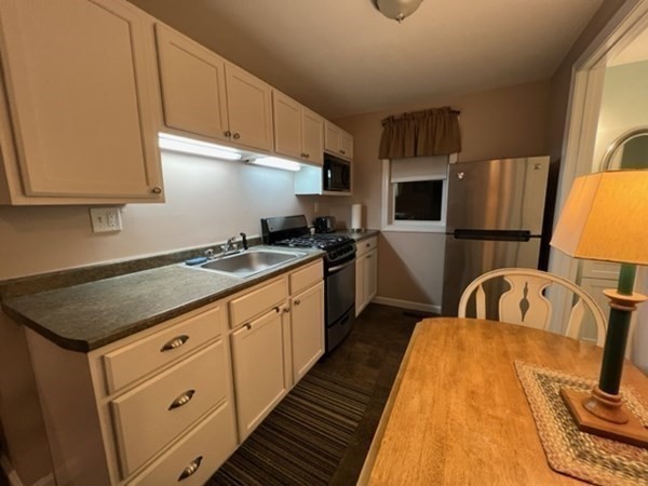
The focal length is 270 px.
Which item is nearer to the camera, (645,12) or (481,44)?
(645,12)

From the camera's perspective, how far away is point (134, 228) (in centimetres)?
151

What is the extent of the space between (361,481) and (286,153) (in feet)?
6.57

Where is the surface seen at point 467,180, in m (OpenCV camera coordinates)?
(1.26, -0.55, 2.34)

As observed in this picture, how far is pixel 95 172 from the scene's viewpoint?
42.6 inches

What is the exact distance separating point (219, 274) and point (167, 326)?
472 millimetres

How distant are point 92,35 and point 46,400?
1.49 metres

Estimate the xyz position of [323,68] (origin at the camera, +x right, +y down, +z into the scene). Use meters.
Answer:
(0.00, -1.39, 2.12)

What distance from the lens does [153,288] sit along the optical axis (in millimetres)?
1235

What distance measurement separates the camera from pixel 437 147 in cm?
277

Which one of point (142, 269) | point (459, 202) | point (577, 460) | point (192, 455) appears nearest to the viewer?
point (577, 460)

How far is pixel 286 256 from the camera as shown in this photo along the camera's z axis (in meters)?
2.04

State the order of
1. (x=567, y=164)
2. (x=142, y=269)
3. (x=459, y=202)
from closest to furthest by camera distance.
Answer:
1. (x=142, y=269)
2. (x=567, y=164)
3. (x=459, y=202)

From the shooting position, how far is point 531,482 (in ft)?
1.69

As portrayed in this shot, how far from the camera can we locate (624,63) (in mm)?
2104

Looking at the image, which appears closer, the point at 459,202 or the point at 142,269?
the point at 142,269

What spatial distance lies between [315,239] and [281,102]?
118 centimetres

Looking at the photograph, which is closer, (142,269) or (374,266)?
(142,269)

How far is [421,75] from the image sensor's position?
2.27 m

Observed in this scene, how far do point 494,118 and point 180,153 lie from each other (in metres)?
2.84

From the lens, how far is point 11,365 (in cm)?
113

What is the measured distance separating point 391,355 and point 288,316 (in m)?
1.09

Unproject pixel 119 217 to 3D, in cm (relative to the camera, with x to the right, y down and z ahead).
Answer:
(-110, -14, 143)
